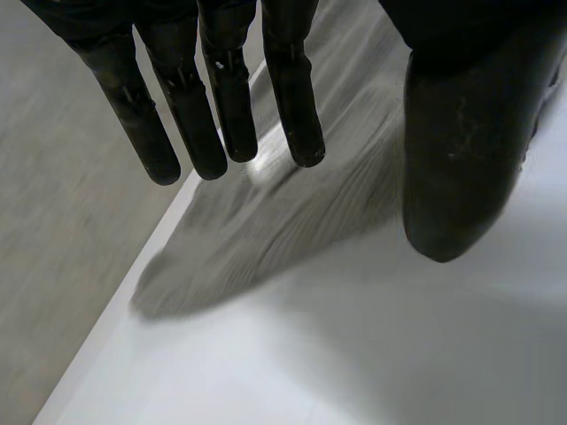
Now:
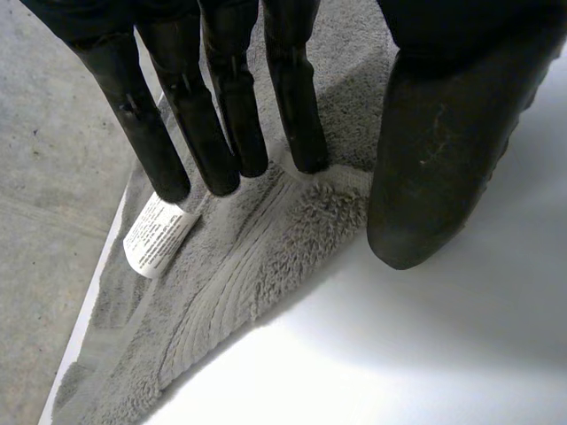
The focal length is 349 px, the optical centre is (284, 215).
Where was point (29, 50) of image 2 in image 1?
out of view
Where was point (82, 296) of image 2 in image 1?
[168, 202]
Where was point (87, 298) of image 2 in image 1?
[172, 205]
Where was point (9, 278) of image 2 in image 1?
[117, 169]
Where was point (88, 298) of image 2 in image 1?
[172, 206]
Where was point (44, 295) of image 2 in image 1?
[140, 192]
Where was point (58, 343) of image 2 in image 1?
[142, 236]
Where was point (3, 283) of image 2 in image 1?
[113, 172]
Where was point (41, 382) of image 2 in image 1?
[123, 261]
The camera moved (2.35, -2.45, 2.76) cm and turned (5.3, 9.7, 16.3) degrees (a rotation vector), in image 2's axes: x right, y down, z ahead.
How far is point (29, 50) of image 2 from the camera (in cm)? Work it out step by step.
Match in image 1: out of view, so can't triangulate
Depth: about 63.1 cm
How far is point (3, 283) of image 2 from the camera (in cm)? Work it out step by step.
Match in image 1: (113, 172)
Lens distortion: small
With the camera's turn undone = (113, 172) rotated by (-5.3, -9.7, -16.3) degrees = (32, 265)
Parallax in x = 32 - 3 = 29 px
Pixels from centre = 32 - 284 = -252 px
Depth = (focal length * move right - pixels from centre * move ahead) / parallax = (349 * 2.35 - (-252) * 2.76) / 29 = (820.15 - (-695.52)) / 29 = 1515.67 / 29 = 52.3 cm
